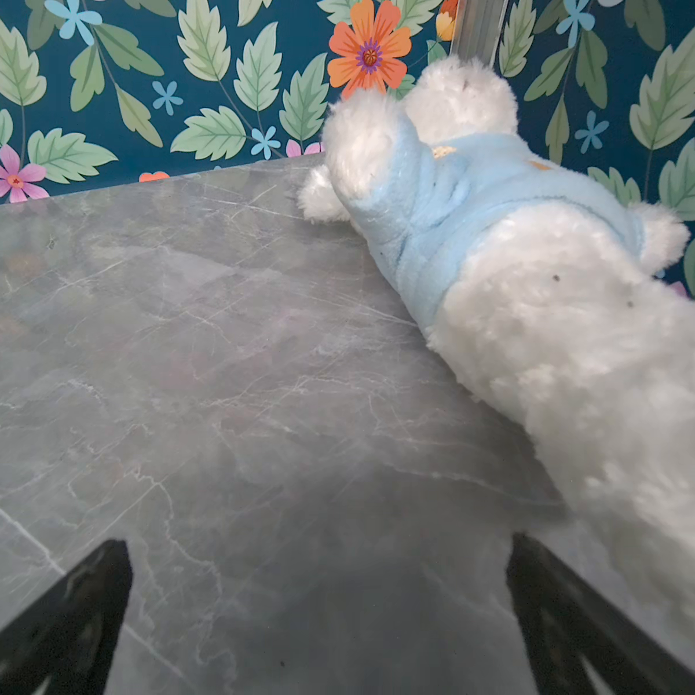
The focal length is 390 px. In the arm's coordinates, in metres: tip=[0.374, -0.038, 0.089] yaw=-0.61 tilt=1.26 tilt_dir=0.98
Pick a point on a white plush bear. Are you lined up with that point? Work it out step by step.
White plush bear: pixel (576, 362)
Where the gripper would land, going straight down: (319, 634)
Error right in the image ≈ 0.080 m
Error up in the image ≈ 0.046 m
Image right, in the arm's axes = (cos(yaw), sin(yaw)) = (cos(-0.61), sin(-0.61)) = (0.820, -0.573)
Image up, in the arm's axes = (-sin(yaw), cos(yaw)) = (0.573, 0.820)
Move = error right × image right + error up × image up = 0.080 × (0.820, -0.573) + 0.046 × (0.573, 0.820) = (0.092, -0.008) m
Target = tip + move = (0.374, -0.038) + (0.092, -0.008) = (0.466, -0.046) m
Length of the move = √(0.092² + (-0.008)²) = 0.092 m
Lined up (within 0.02 m)? 0.092 ≥ 0.02, so no
